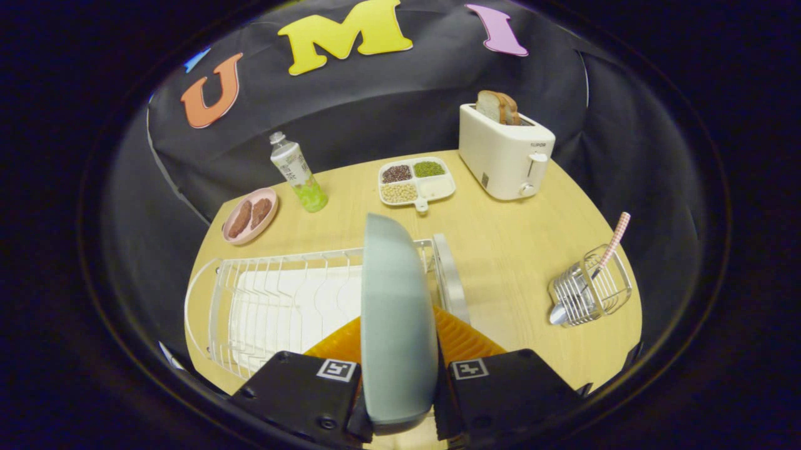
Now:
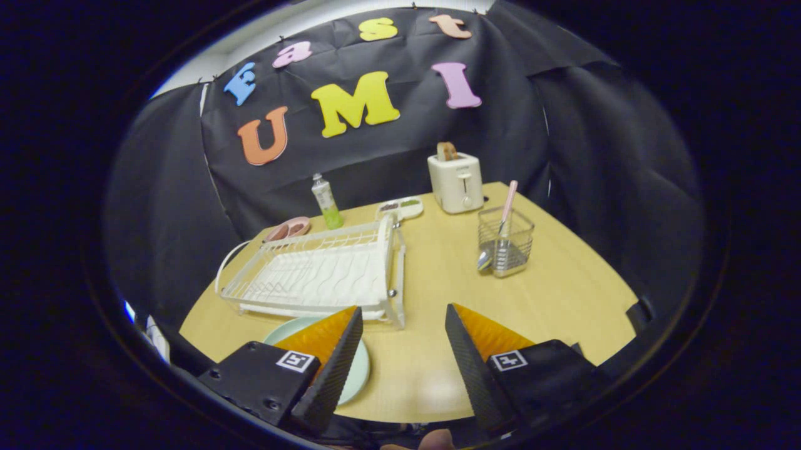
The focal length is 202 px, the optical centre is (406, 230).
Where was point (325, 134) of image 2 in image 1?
[294, 71]
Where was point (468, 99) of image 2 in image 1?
[512, 46]
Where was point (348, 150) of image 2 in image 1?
[330, 90]
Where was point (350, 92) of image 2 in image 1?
[338, 20]
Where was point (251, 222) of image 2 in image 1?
[210, 195]
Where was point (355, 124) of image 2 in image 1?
[342, 54]
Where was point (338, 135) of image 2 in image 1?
[313, 70]
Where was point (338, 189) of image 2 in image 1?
[313, 144]
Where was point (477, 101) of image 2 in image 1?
[523, 51]
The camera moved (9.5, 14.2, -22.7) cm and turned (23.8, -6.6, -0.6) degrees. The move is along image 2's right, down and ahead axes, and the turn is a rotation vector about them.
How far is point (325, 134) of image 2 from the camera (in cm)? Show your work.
Same point in image 1: (294, 71)
Lens distortion: too large to triangulate
Depth ≈ 72.4 cm
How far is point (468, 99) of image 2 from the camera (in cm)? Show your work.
Same point in image 1: (512, 46)
Lens distortion: too large to triangulate
Depth ≈ 67.9 cm
